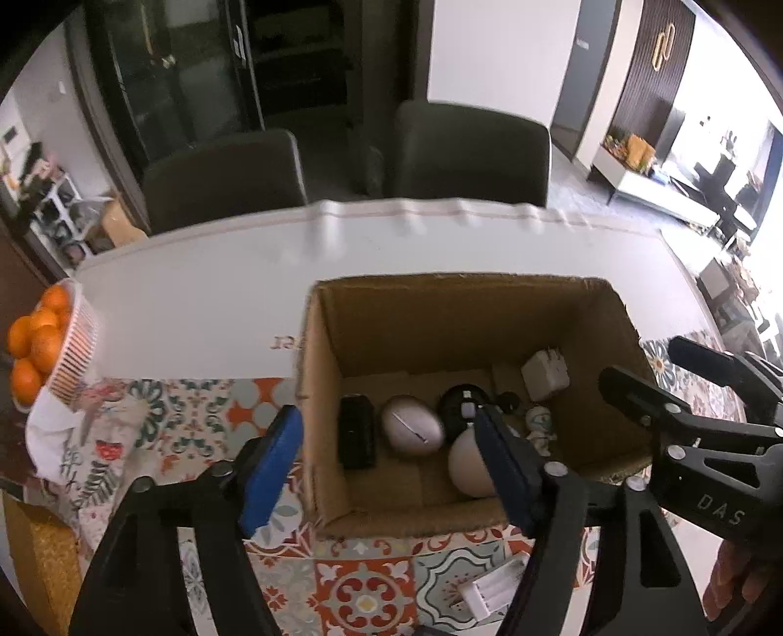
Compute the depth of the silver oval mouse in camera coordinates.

247 millimeters

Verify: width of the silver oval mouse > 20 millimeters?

yes

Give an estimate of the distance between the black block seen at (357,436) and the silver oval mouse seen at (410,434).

46 millimeters

